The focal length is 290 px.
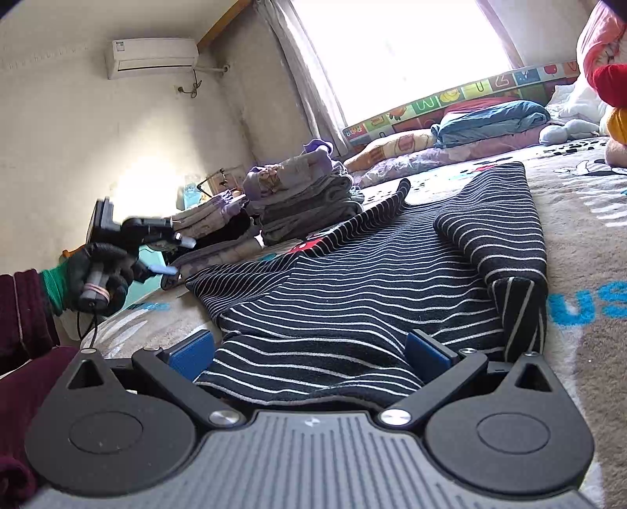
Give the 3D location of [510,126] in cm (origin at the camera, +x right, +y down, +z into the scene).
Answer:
(85.7, -59.1, 93.3)

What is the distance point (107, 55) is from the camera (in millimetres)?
1429

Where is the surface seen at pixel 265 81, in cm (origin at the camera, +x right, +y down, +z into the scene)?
(-36.3, -147.6, 201.3)

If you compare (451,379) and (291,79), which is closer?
(451,379)

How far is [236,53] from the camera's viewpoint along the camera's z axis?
2064 millimetres

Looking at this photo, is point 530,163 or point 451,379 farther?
point 530,163

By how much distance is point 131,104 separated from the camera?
5.498 ft

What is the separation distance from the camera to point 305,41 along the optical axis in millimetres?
1725

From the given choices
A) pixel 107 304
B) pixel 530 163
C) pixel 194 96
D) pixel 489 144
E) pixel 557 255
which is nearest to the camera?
pixel 557 255

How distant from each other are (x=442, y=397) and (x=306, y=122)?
2.090 metres

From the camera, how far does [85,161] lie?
1423mm

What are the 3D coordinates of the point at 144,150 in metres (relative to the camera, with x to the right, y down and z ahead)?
(-1.206, -0.823, 1.755)

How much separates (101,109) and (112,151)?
391 millimetres

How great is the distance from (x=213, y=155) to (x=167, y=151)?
0.408 meters

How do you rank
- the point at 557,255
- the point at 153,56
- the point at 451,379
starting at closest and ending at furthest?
the point at 451,379 < the point at 557,255 < the point at 153,56

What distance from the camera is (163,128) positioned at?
1.874m

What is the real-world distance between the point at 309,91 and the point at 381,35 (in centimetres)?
67.3

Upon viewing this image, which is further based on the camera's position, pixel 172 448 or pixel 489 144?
pixel 489 144

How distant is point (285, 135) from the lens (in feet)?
7.076

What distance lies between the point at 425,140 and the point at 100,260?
4.603ft

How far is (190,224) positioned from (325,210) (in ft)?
1.043

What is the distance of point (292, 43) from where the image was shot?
1.673 meters

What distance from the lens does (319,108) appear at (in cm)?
181.0
